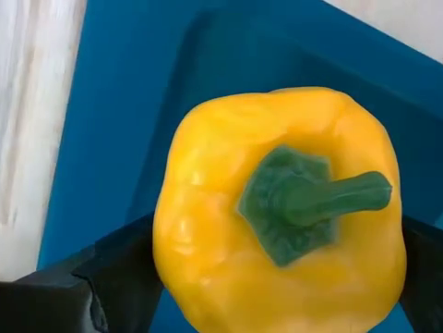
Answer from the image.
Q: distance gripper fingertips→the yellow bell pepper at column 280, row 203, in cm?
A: 4.1 centimeters
